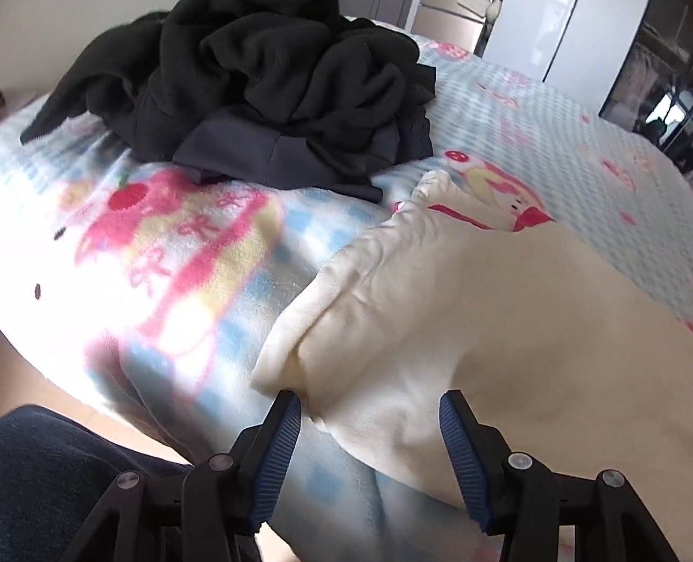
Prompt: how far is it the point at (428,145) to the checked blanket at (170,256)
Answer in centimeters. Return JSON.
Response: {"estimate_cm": 28.3}

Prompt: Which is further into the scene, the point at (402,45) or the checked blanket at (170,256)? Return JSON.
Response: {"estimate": "point at (402,45)"}

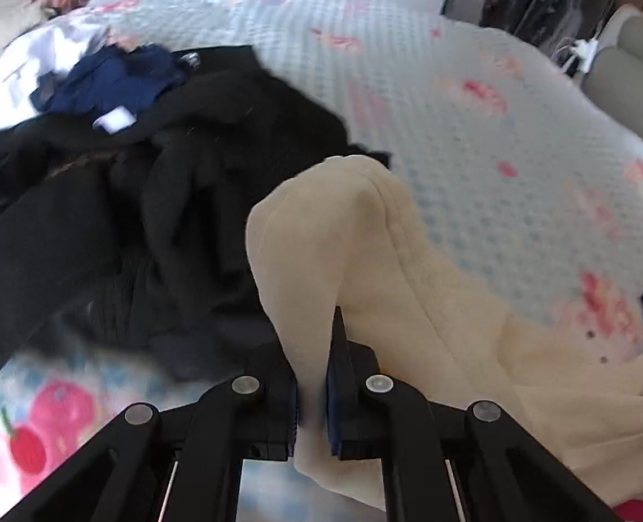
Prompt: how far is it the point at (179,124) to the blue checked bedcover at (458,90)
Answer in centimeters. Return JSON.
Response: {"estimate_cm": 66.9}

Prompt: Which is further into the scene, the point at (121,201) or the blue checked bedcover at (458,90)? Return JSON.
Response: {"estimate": "blue checked bedcover at (458,90)"}

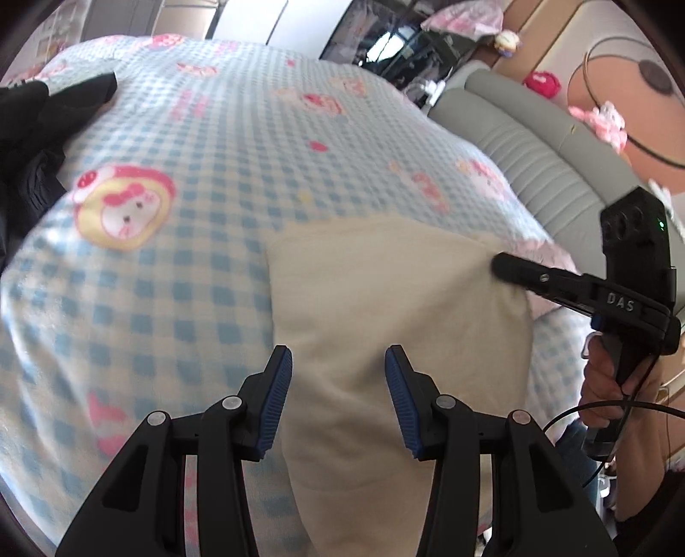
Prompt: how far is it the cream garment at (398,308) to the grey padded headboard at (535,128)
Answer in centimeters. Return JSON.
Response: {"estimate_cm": 117.2}

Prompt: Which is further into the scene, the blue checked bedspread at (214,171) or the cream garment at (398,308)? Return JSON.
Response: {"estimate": "blue checked bedspread"}

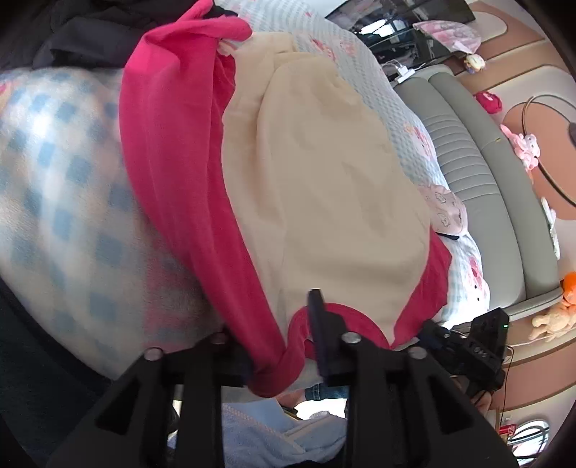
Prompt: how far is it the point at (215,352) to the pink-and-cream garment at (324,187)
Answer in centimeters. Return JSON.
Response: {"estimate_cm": 18.4}

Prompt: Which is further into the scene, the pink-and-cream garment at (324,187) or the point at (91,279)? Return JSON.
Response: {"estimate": "pink-and-cream garment at (324,187)"}

